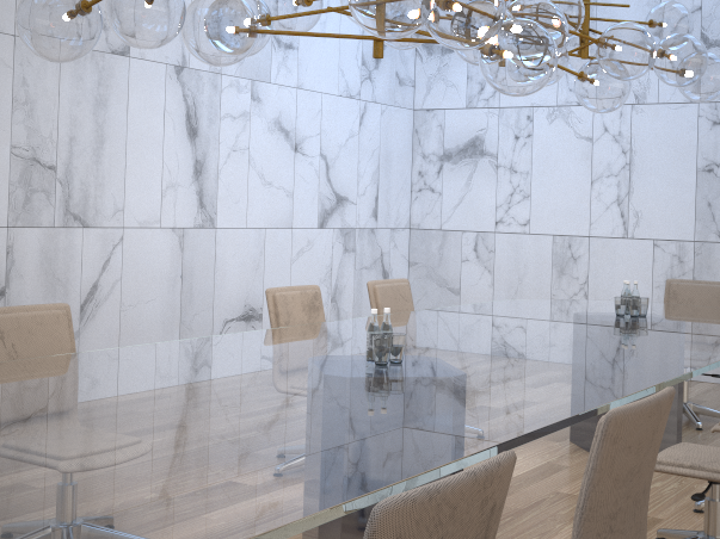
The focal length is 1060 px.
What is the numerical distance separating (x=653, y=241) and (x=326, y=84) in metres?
3.34

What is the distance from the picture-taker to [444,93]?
1081 centimetres

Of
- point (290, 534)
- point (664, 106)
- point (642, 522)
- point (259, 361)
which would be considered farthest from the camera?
point (664, 106)

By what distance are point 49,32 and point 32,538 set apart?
2.01 metres

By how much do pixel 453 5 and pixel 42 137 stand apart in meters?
4.41

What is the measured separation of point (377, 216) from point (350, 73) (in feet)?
4.84

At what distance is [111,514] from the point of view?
2137 millimetres

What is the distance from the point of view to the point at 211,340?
15.8 feet

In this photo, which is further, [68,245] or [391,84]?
[391,84]

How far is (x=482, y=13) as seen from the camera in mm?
3460

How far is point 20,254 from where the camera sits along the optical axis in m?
7.06

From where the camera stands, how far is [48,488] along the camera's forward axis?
232 cm

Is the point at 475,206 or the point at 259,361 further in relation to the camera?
the point at 475,206

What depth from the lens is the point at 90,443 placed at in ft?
9.01

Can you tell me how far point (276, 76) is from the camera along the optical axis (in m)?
9.12

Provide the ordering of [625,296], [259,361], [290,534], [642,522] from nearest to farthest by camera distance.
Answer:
1. [290,534]
2. [642,522]
3. [259,361]
4. [625,296]

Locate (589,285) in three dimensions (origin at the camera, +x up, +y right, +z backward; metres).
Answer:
(-0.15, 2.17, -9.99)

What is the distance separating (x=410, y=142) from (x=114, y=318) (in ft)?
14.1

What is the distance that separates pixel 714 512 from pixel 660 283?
5398 mm

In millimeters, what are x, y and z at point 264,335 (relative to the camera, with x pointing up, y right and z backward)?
(-310, -449, -5049)

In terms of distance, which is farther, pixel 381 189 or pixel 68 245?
pixel 381 189

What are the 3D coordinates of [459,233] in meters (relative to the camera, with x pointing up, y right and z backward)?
(0.37, 1.01, -10.77)

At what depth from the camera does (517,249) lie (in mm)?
10399
